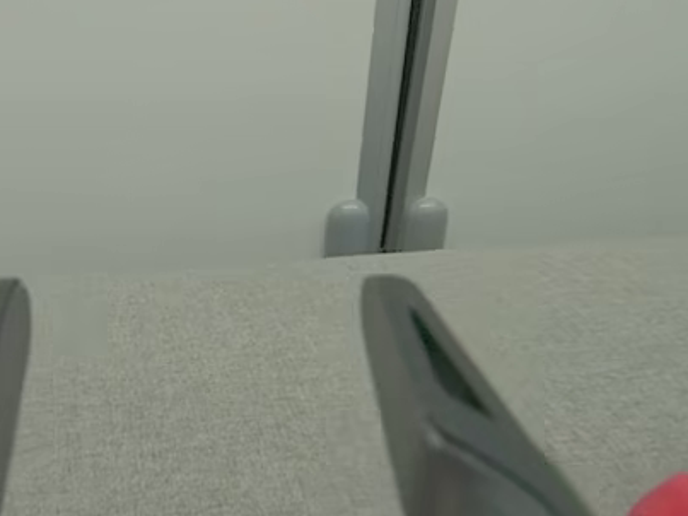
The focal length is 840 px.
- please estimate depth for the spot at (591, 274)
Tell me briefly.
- 45.0 cm.
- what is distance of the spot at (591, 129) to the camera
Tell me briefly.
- That's 80.5 cm.
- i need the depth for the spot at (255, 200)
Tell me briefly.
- It's roughly 75.5 cm from the lens.
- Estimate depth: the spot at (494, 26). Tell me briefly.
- I'd estimate 72.9 cm.
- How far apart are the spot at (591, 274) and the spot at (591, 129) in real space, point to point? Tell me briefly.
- approx 39.1 cm
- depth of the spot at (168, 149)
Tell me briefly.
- Roughly 70.8 cm.
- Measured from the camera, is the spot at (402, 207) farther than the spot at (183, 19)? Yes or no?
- yes
